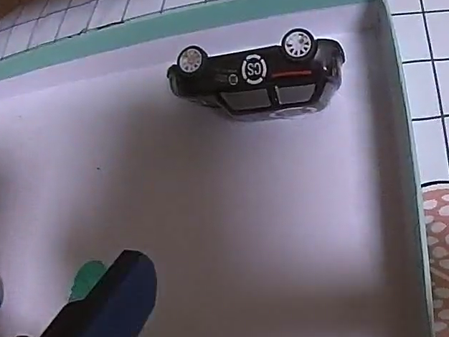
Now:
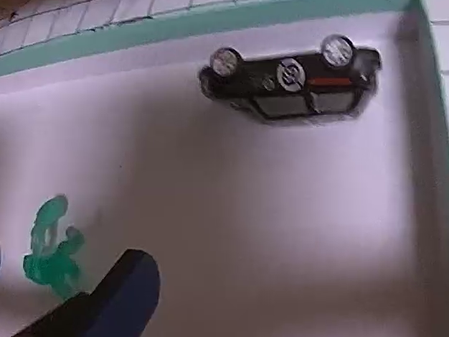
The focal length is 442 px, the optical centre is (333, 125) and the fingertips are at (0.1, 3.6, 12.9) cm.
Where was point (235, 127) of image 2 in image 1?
[205, 124]
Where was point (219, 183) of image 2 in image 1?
[196, 181]
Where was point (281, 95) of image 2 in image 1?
[246, 90]
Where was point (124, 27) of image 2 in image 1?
[99, 33]
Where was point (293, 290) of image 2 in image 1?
[267, 283]
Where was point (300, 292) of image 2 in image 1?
[274, 285]
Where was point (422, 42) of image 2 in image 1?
[383, 32]
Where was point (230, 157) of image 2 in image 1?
[203, 155]
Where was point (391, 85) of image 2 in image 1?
[356, 77]
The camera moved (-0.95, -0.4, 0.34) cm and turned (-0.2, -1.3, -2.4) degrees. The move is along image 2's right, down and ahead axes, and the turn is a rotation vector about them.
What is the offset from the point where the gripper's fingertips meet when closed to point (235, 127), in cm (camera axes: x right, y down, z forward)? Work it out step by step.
In image 1: (205, 124)
Lens distortion: small
Without the rotation = (205, 124) rotated by (0.2, 1.3, 2.4) degrees = (216, 117)
Shift in x = 216 - 235 = -19 px
Pixels from centre = 216 - 333 = -117 px
Depth = (focal length · move right - pixels from centre · move ahead) / shift = (442 · (-0.95) - (-117) · 0.34) / (-19) = (-419.9 - (-39.78)) / (-19) = -380.12 / (-19) = 20.0 cm
Right of the camera = (x - centre x) · depth / focal length = (235 - 333) · 20.0 / 442 = -4.4 cm
Down from the camera = (y - centre y) · depth / focal length = (127 - 125) · 20.0 / 442 = 0.1 cm
Offset = (right, down, depth) - fingertips = (-4.4, 0.1, 20.0) - (0.1, 3.6, 12.9) = (-4.5, -3.5, 7.1) cm
Would closing now pinch that exact spot? no
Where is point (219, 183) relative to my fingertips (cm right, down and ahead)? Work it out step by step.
In image 1: (196, 181)
Lens distortion: too large to triangulate
Estimated depth ≈ 18.0 cm
Right of the camera ≈ -4.8 cm
Down from the camera ≈ 2.4 cm
Offset = (right, down, depth) - fingertips = (-4.8, 2.4, 18.0) - (0.1, 3.6, 12.9) = (-4.9, -1.2, 5.1) cm
Would closing now pinch that exact spot? no
